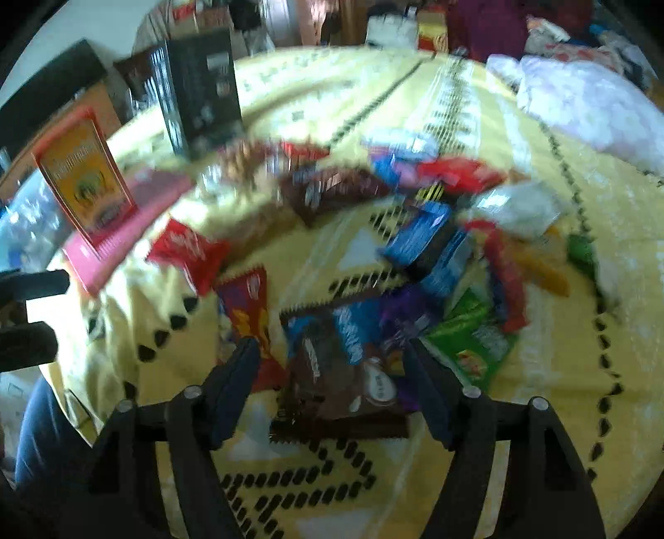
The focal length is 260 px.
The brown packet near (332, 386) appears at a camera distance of 4.7 inches.
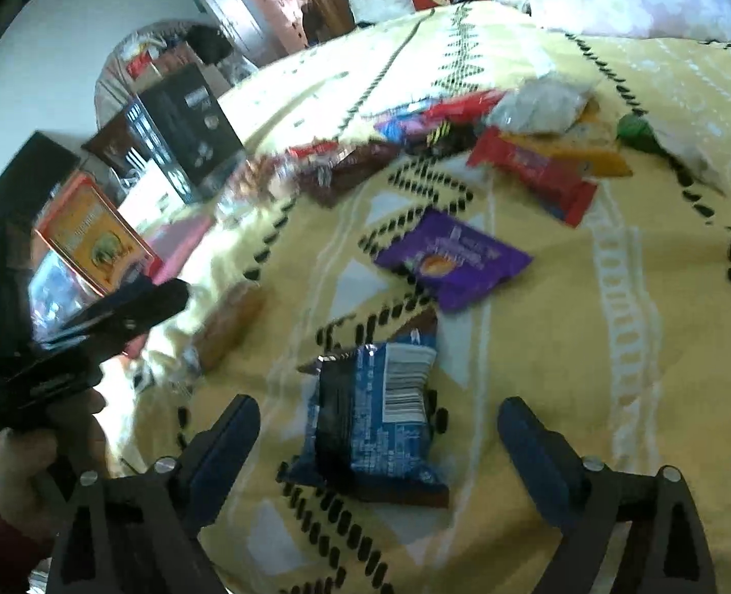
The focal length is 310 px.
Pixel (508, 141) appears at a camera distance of 6.4 inches.
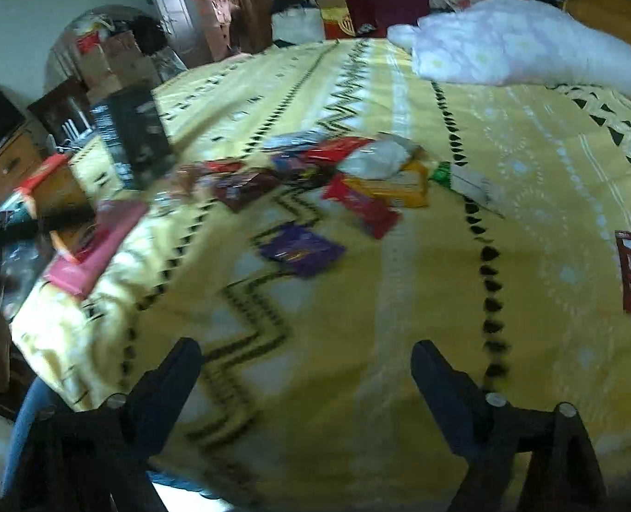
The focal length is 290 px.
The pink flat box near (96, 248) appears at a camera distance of 12.7 inches.
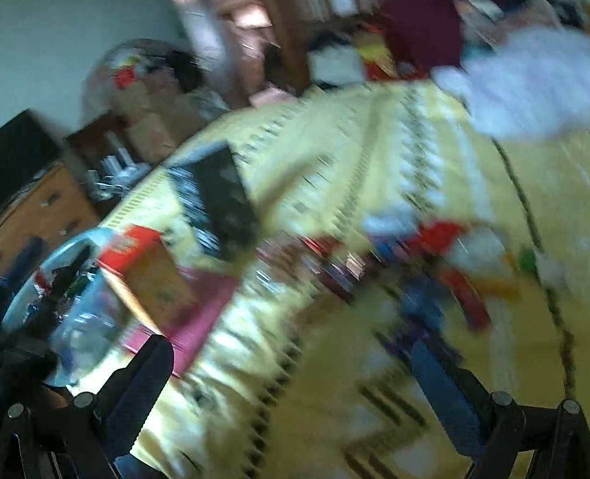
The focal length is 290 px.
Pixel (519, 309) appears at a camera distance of 10.0 inches.
